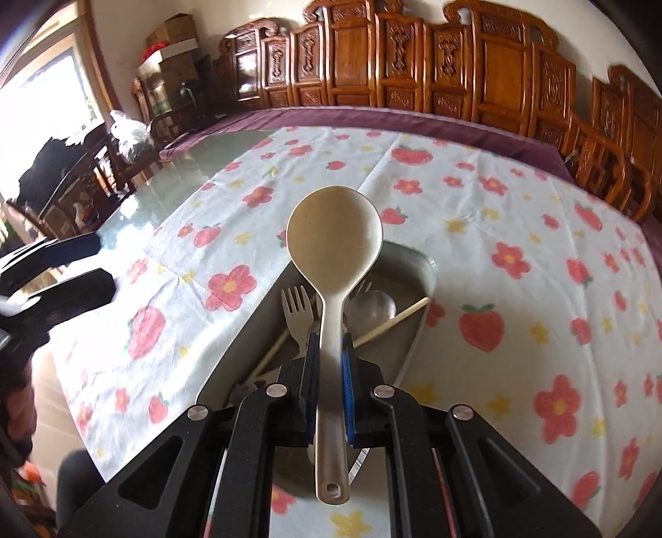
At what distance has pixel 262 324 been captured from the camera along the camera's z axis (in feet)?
0.680

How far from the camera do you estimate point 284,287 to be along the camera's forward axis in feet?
0.723

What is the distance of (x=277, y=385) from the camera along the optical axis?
8.0 cm

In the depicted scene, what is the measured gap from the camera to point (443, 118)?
83.0cm

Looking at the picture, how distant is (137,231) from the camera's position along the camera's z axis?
0.427m

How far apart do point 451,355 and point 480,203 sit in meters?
0.243

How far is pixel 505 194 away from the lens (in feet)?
1.075

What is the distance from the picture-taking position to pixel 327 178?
40.2 centimetres

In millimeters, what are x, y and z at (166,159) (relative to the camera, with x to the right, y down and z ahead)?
(-961, -709, 1161)

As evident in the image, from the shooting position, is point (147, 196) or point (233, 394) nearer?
point (233, 394)

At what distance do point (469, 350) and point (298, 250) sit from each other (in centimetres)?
17.8

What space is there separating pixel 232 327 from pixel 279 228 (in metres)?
0.151

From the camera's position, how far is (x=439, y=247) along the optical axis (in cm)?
27.9

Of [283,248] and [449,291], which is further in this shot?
[283,248]

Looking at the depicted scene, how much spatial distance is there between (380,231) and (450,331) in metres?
0.137

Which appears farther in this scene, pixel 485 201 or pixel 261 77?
pixel 261 77

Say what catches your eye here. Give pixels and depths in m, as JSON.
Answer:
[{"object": "grey rectangular metal tray", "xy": [409, 265], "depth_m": 0.221}, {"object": "cream plastic serving spoon", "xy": [333, 244], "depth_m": 0.142}, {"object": "wooden chopstick", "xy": [407, 312], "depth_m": 0.212}]

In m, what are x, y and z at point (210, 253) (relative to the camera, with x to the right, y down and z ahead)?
(-0.168, -0.036, 0.331)
